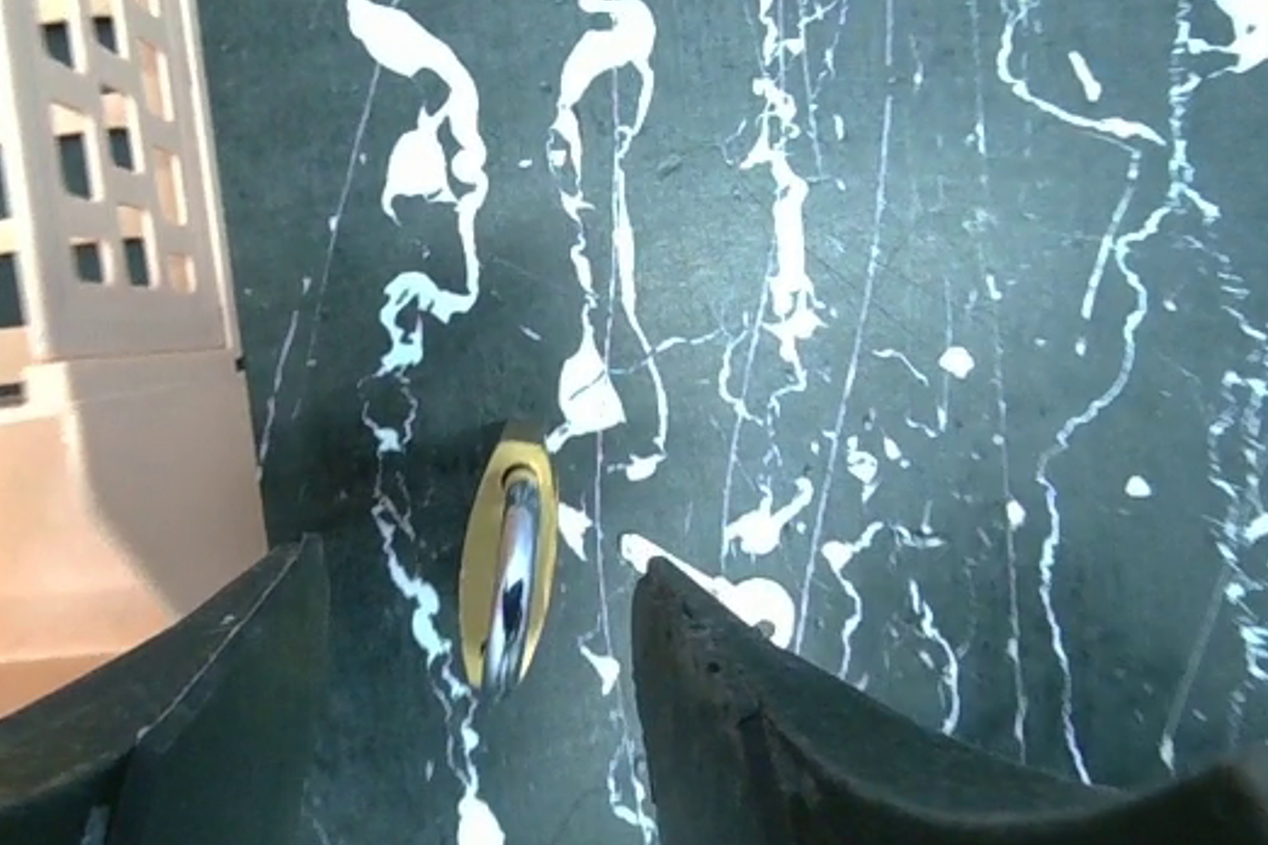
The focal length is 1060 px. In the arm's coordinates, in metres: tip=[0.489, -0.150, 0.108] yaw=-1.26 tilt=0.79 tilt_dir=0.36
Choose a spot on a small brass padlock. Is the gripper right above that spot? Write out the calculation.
Small brass padlock: pixel (508, 569)
Where the gripper would land: (486, 514)
Gap right in the picture ~ 0.005 m
Gap up in the picture ~ -0.005 m
Picture right, in the arm's axes = (cos(yaw), sin(yaw)) = (cos(-1.26), sin(-1.26)) = (0.306, -0.952)
Picture up, in the arm's axes = (-sin(yaw), cos(yaw)) = (0.952, 0.306)
Move = gap right * picture right + gap up * picture up = 0.005 * (0.306, -0.952) + (-0.005) * (0.952, 0.306) = (-0.003, -0.006) m
Target = tip + move = (0.489, -0.150) + (-0.003, -0.006) = (0.486, -0.156) m
Length of the move = sqrt((-0.003)**2 + (-0.006)**2) = 0.007 m
Lined up (within 0.02 m)? 0.007 < 0.02, so yes
